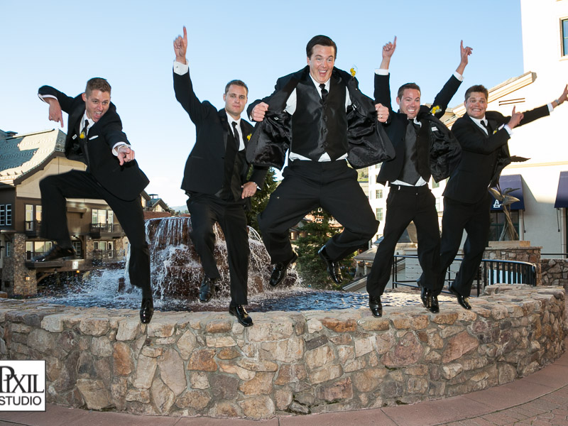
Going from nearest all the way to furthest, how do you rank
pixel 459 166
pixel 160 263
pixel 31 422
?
pixel 31 422 < pixel 459 166 < pixel 160 263

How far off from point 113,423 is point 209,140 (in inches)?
112

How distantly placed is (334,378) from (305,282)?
22.3 m

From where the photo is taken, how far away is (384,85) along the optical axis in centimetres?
489

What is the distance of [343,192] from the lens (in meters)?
4.70

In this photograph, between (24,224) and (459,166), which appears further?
(24,224)

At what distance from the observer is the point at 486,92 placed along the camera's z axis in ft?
19.2

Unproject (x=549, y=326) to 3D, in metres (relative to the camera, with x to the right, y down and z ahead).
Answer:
(3.50, 1.50, 6.17)

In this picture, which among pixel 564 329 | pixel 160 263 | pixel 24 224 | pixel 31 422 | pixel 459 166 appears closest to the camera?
pixel 31 422

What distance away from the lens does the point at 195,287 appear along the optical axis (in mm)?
8805

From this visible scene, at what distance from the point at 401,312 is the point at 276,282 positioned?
4.66 feet

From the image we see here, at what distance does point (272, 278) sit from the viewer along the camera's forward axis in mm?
5478

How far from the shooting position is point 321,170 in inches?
184

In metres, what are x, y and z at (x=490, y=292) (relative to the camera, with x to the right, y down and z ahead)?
(3.64, 1.41, 8.32)

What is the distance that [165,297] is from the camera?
8678 mm

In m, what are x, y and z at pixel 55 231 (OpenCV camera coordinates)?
(-2.20, 0.18, 4.64)

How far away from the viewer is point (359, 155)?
15.8ft

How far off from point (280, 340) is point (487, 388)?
2.50 meters

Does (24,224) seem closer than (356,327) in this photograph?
No

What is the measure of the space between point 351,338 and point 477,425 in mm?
1330

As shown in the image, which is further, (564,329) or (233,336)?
(564,329)

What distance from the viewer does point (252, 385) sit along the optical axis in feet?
14.7

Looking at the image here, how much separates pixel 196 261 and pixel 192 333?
4.40 m
